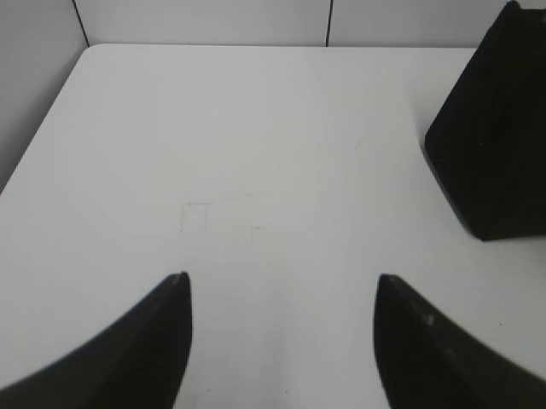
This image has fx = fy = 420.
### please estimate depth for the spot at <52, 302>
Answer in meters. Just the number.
0.391

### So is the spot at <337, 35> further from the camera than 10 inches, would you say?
Yes.

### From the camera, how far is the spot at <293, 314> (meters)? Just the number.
0.381

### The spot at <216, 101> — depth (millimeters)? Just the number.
599

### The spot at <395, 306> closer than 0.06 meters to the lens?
No.

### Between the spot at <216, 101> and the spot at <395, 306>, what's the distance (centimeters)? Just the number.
53.6

